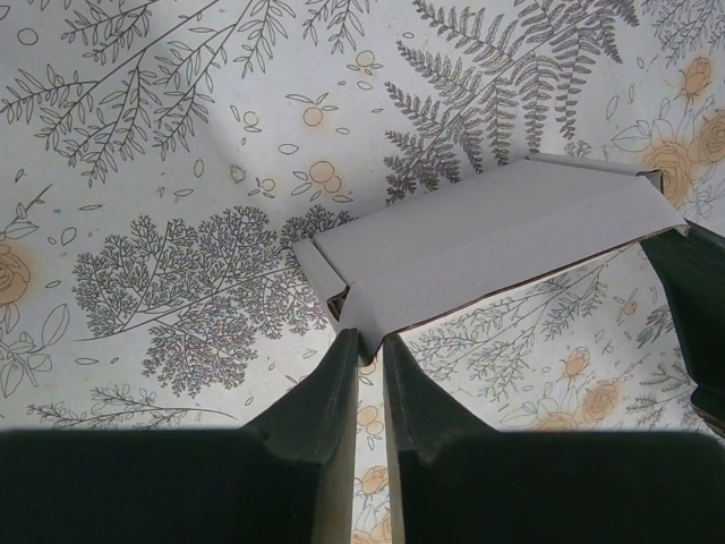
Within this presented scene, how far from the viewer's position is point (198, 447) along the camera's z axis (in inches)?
1.31

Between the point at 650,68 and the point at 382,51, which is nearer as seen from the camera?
the point at 382,51

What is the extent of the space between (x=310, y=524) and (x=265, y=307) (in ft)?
0.60

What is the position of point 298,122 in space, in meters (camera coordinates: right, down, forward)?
(-0.028, -0.065, 0.214)

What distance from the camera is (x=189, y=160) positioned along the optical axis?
208 mm

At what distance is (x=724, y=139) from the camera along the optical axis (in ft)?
0.90

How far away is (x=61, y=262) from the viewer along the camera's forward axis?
8.13 inches

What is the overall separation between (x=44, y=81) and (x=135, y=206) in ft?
0.18

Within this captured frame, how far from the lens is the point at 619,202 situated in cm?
16.3

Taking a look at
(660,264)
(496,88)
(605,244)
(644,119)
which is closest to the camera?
(605,244)

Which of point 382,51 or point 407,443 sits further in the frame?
point 382,51

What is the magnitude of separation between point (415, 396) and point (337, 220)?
0.15 meters

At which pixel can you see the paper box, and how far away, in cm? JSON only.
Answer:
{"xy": [487, 238], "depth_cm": 15.8}

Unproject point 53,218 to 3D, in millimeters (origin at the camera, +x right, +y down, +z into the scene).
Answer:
(-125, -22, 201)

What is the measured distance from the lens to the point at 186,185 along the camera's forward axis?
210 mm

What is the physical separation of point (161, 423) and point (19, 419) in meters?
0.06

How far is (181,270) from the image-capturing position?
220mm

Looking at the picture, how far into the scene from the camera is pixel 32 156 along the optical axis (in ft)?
0.64
